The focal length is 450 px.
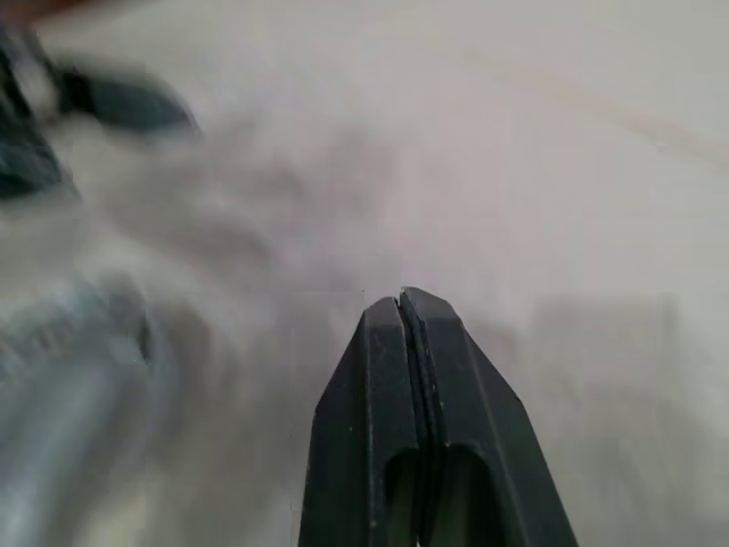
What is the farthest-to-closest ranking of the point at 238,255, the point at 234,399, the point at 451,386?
the point at 238,255, the point at 234,399, the point at 451,386

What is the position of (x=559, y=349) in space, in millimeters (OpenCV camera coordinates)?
(82, 30, 186)

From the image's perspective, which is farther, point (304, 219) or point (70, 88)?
point (304, 219)

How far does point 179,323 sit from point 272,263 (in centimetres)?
5.8

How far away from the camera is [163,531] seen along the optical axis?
16.8cm

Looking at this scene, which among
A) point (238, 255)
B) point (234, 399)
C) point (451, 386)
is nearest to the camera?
point (451, 386)

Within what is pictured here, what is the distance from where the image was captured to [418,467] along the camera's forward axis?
0.061 m

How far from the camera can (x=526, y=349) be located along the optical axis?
0.189 m

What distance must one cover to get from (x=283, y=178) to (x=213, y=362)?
0.471 feet

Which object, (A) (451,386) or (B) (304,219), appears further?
(B) (304,219)

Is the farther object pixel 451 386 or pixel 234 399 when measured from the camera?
pixel 234 399

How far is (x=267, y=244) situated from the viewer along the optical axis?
26.8cm

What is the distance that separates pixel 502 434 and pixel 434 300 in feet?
0.108

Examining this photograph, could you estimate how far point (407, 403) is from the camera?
0.064 m

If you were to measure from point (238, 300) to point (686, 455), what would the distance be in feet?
0.660

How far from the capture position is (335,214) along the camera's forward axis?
10.74 inches

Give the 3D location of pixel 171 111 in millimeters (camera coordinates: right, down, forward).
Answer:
(-89, -78, 212)

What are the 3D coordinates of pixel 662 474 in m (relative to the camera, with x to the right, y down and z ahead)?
(0.100, 0.066, 0.149)

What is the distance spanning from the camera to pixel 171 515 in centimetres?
17.2

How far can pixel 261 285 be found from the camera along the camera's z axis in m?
0.246

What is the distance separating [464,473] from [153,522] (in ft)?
0.527

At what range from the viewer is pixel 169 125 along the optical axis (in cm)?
20.7

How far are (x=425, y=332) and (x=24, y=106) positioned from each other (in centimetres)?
21.1
